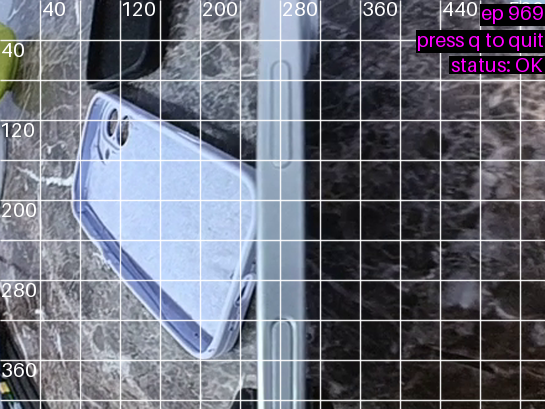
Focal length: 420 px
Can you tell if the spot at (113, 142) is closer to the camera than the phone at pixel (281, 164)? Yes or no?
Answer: no
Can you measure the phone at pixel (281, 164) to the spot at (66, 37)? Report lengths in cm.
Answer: ~31.7 cm
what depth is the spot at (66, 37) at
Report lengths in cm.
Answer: ~30.2 cm
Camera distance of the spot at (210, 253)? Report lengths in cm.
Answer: ~16.0 cm
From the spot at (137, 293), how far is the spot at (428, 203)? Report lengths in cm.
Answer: ~13.8 cm
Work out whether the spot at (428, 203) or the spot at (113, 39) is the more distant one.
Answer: the spot at (113, 39)
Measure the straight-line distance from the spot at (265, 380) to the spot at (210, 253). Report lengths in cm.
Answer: ~9.9 cm
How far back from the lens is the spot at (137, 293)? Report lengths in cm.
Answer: ~18.8 cm
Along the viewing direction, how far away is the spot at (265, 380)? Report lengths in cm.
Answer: ~6.4 cm
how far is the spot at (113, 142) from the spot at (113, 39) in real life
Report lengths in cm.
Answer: ~6.5 cm
